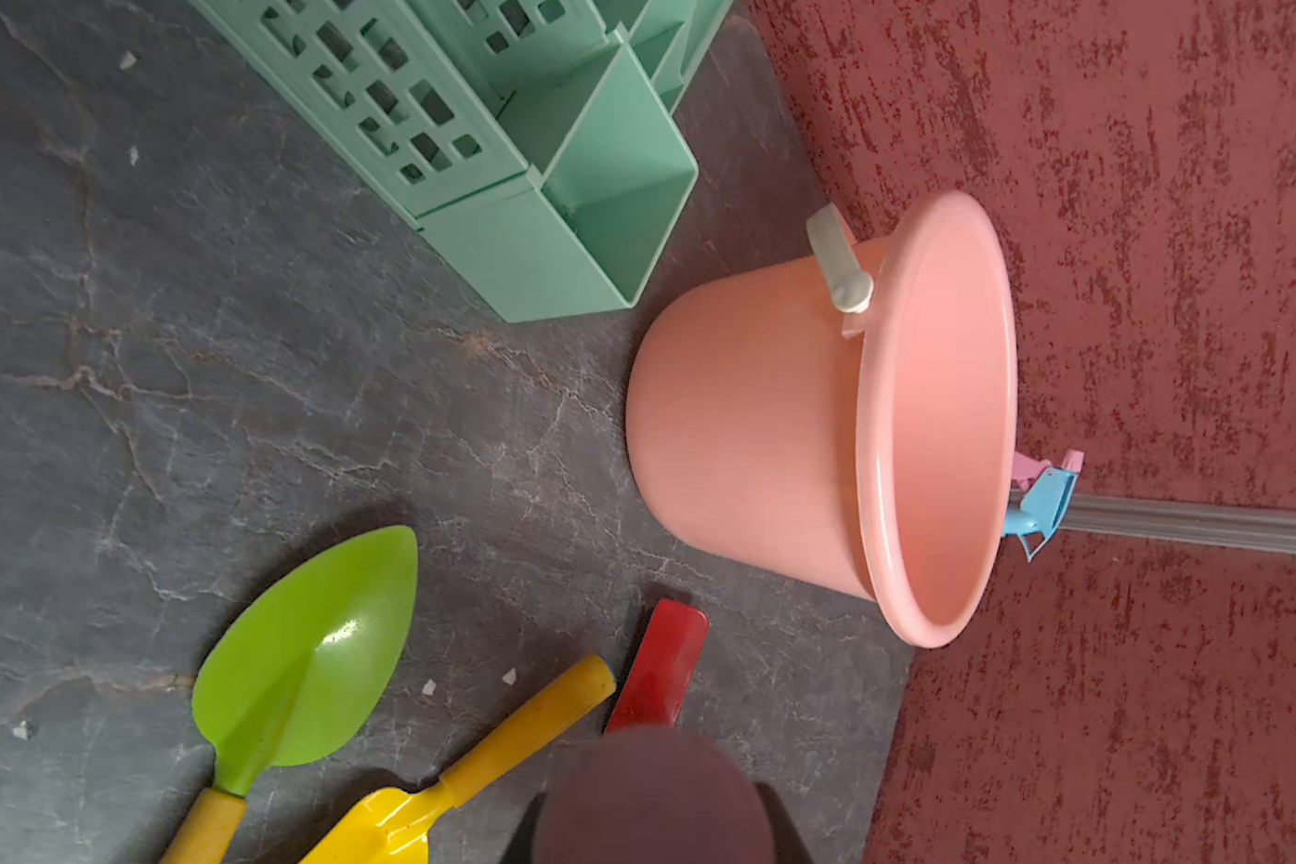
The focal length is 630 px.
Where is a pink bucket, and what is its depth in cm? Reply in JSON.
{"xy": [822, 431], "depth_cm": 28.0}
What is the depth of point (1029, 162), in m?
0.50
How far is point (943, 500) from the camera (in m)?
0.41
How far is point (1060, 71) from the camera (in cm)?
44.4
